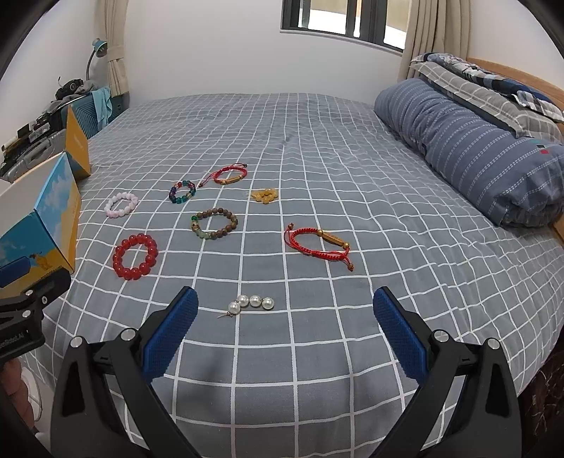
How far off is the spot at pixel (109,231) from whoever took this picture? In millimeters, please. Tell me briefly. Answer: About 252 millimeters.
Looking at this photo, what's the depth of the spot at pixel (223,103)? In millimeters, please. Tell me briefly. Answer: Maybe 892 millimeters.
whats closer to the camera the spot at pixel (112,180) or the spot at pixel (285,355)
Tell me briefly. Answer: The spot at pixel (285,355) is closer.
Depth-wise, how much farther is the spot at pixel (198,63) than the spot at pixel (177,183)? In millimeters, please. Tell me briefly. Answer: About 499 millimeters further away.
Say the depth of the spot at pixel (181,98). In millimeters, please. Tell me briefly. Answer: I'd say 931 millimeters.
